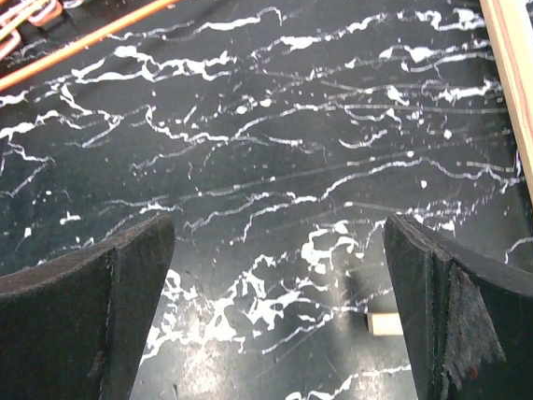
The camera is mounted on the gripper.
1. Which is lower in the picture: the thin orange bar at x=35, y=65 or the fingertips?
the fingertips
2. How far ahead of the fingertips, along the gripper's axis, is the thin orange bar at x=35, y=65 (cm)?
19.0
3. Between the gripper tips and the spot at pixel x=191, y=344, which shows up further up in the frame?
the gripper tips
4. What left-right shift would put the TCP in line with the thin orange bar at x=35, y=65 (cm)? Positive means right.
-21.1
